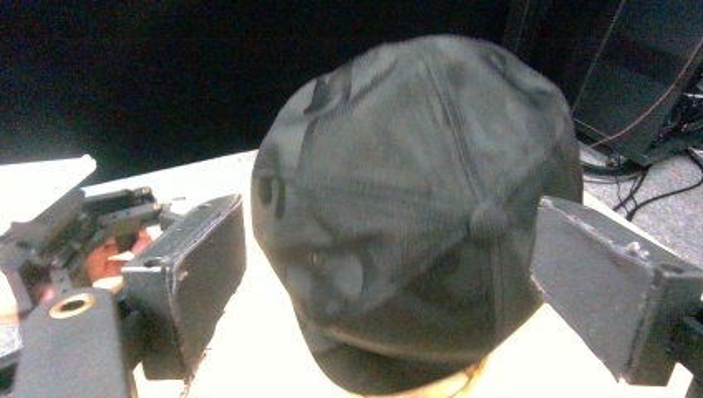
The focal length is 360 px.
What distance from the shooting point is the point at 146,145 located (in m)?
1.12

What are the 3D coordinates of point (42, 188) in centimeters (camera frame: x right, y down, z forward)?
(-21.0, -0.7, 24.3)

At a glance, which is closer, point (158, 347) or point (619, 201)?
point (158, 347)

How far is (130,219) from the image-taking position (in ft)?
1.00

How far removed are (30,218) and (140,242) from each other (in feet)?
0.28

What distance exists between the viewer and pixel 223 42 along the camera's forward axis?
1.01m

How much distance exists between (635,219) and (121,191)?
150.3cm

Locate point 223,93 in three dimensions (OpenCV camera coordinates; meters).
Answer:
(-0.395, -0.324, 1.110)

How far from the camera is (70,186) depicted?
0.846ft

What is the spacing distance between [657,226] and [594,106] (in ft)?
1.56

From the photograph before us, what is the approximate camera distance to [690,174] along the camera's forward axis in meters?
1.41

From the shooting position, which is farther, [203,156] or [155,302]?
[203,156]

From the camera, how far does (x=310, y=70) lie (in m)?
1.18

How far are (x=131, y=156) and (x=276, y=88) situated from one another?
49.9 cm

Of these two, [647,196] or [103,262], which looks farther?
[647,196]

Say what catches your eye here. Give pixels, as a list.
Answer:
- cap (415,216)

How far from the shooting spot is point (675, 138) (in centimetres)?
140.9

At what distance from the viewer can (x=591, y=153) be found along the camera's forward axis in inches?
57.80
